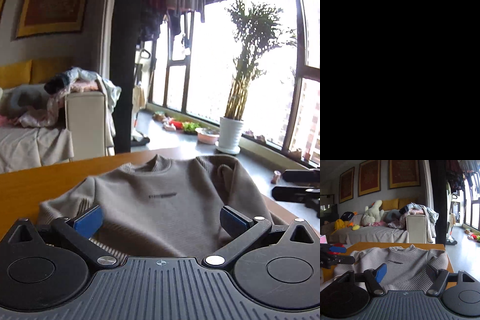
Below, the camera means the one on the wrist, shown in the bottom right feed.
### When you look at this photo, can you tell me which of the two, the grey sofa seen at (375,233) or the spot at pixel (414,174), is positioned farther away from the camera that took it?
the spot at pixel (414,174)

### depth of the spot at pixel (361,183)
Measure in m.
1.98 metres

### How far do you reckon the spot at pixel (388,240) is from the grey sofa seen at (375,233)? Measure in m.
0.24 metres

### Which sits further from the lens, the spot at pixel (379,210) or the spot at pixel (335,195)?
the spot at pixel (335,195)

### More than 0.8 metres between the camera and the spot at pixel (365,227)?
yes

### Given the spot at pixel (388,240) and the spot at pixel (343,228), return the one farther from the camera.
the spot at pixel (343,228)

